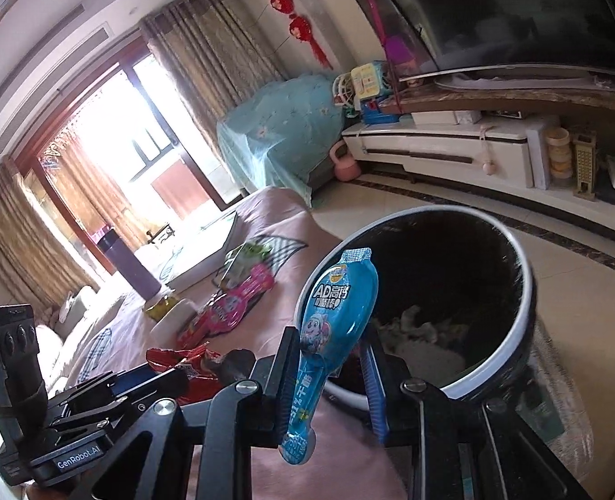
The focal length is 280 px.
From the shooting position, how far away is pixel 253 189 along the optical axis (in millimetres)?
2219

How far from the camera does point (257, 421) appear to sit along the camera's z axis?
0.067 metres

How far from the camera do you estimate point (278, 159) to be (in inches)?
62.51

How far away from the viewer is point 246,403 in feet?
0.234

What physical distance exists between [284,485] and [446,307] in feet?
0.891

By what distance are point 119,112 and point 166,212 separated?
1650mm

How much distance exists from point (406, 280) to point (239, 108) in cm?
228.7

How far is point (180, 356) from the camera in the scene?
0.172m

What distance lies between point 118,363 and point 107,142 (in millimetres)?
3812

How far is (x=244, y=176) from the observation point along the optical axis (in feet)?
7.240

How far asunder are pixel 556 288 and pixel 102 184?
449.7 cm

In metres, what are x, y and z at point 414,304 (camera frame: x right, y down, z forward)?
(0.133, 0.068, 0.322)

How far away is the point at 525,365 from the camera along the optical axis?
0.451ft

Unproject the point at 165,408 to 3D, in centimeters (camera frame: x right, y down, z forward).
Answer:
(-4.3, 4.6, 6.4)

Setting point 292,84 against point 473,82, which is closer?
point 473,82

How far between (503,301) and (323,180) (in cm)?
165.7

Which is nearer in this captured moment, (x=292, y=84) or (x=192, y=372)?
(x=192, y=372)

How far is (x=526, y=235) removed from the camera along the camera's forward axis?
0.714 m

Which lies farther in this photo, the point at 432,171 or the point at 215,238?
the point at 432,171

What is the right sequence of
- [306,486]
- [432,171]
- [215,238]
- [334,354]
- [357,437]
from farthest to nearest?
[432,171] > [215,238] > [357,437] > [306,486] > [334,354]

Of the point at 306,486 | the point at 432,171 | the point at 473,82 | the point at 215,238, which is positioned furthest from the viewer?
the point at 432,171

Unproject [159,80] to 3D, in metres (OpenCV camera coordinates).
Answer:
(-1.441, -1.621, 2.000)

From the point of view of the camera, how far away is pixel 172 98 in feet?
6.827
